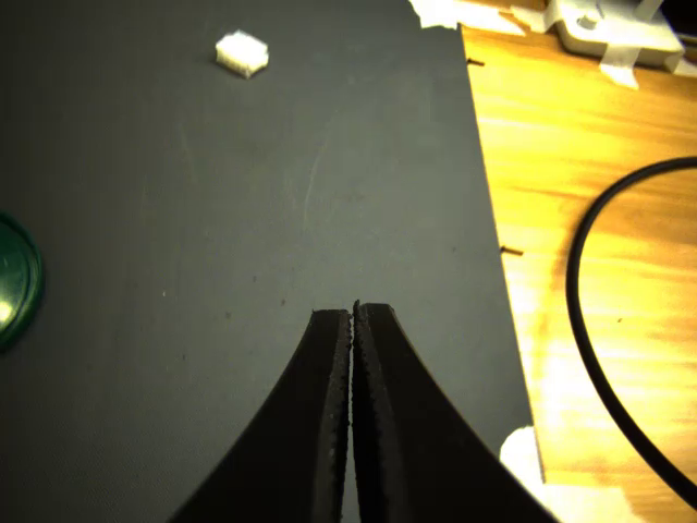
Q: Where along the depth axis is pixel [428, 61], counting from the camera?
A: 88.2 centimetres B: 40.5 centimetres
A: B
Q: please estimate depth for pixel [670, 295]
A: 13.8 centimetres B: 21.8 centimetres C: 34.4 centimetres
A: C
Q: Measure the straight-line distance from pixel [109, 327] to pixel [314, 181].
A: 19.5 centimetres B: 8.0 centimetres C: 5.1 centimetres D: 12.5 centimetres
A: D
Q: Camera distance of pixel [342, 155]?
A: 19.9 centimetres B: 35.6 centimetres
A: B
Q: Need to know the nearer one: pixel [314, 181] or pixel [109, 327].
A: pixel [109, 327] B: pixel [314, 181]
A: A
